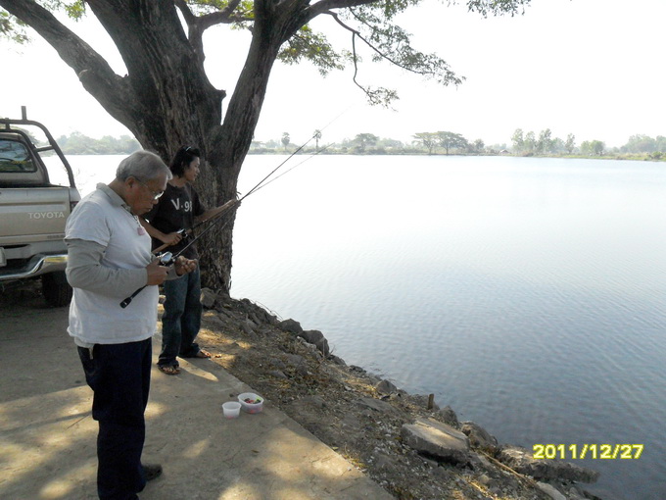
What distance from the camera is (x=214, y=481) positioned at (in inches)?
102

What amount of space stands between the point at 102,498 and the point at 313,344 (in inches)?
172

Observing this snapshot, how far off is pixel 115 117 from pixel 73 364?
3.28 meters

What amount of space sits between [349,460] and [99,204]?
2019 millimetres

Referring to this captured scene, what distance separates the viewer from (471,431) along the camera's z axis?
4.75 m

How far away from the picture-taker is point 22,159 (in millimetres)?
5508

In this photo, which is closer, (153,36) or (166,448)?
(166,448)

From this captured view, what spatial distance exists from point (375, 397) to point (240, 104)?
13.0ft

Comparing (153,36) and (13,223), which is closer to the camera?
(13,223)

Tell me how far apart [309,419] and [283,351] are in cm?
184

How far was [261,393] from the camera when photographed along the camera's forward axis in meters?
3.75

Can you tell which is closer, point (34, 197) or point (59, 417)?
point (59, 417)

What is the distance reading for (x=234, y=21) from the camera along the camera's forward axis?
880 cm

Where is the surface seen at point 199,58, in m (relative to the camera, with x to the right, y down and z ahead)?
(-1.83, -2.62, 6.72)

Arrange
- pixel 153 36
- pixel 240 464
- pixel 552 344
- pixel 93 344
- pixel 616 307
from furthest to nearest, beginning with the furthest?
pixel 616 307, pixel 552 344, pixel 153 36, pixel 240 464, pixel 93 344

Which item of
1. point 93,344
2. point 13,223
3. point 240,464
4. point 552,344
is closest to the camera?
point 93,344

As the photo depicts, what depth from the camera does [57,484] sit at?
2.48 meters

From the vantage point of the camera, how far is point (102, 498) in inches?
86.6

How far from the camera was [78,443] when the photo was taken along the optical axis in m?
2.86

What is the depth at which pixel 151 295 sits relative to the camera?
7.34 ft

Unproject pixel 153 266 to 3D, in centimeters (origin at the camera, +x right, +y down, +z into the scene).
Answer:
(-79, 7, 214)

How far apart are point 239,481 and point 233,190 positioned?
4.46 meters

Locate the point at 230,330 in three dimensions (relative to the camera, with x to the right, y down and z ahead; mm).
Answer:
(-1102, 870, 5277)
